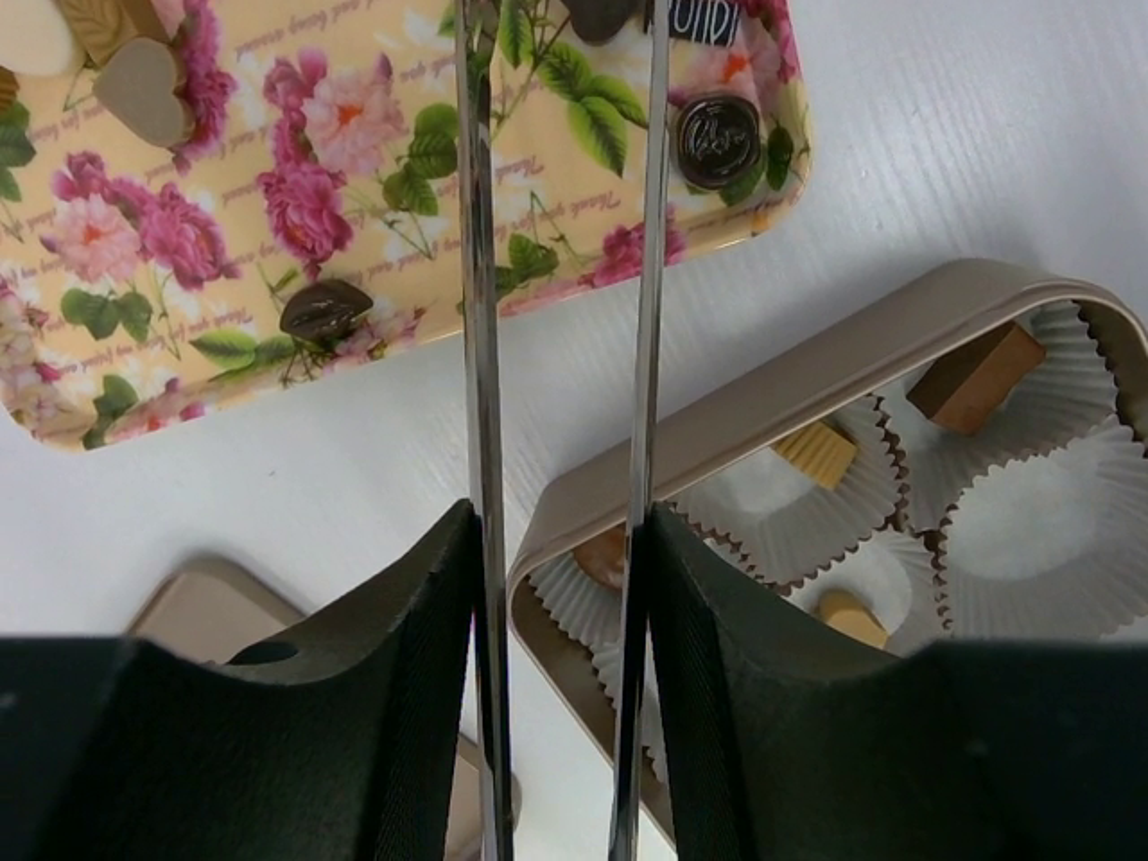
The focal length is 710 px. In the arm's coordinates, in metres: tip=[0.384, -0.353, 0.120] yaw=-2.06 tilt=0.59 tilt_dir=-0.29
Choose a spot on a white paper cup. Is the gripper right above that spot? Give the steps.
White paper cup: at (791, 524)
Where the gripper would land: (601, 401)
Offset right in the image ≈ 0.067 m
Offset up in the image ≈ -0.038 m
Image right, in the arm's axes = (cos(yaw), sin(yaw)) = (cos(-2.06), sin(-2.06)) = (-0.470, -0.883)
Image up, in the arm's axes = (-sin(yaw), cos(yaw)) = (0.883, -0.470)
Move = offset right * image right + offset up * image up = 0.067 * (-0.470, -0.883) + (-0.038) * (0.883, -0.470) = (-0.065, -0.041) m
Target = tip + move = (0.384, -0.353) + (-0.065, -0.041) = (0.319, -0.394) m
Length of the move = sqrt((-0.065)^2 + (-0.041)^2) = 0.077 m
Lined up (within 0.02 m)? 0.077 >= 0.02, so no
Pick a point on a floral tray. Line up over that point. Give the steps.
Floral tray: at (153, 264)
Where the gripper would land: (601, 401)
Offset right in the image ≈ -0.159 m
Offset up in the image ≈ 0.047 m
Image right, in the arm's axes = (cos(yaw), sin(yaw)) = (cos(-2.06), sin(-2.06)) = (-0.470, -0.883)
Image up, in the arm's axes = (-sin(yaw), cos(yaw)) = (0.883, -0.470)
Move = offset right * image right + offset up * image up = -0.159 * (-0.470, -0.883) + 0.047 * (0.883, -0.470) = (0.116, 0.118) m
Target = tip + move = (0.384, -0.353) + (0.116, 0.118) = (0.500, -0.235) m
Length of the move = sqrt(0.116^2 + 0.118^2) = 0.165 m
Already lined up (within 0.02 m)? 0.165 >= 0.02, so no
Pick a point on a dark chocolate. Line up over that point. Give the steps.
Dark chocolate: at (320, 314)
Where the gripper would land: (601, 401)
Offset right in the image ≈ -0.094 m
Offset up in the image ≈ 0.032 m
Image right, in the arm's axes = (cos(yaw), sin(yaw)) = (cos(-2.06), sin(-2.06)) = (-0.470, -0.883)
Image up, in the arm's axes = (-sin(yaw), cos(yaw)) = (0.883, -0.470)
Move = offset right * image right + offset up * image up = -0.094 * (-0.470, -0.883) + 0.032 * (0.883, -0.470) = (0.072, 0.068) m
Target = tip + move = (0.384, -0.353) + (0.072, 0.068) = (0.456, -0.285) m
Length of the move = sqrt(0.072^2 + 0.068^2) = 0.099 m
Already lined up (within 0.02 m)? 0.099 >= 0.02, so no
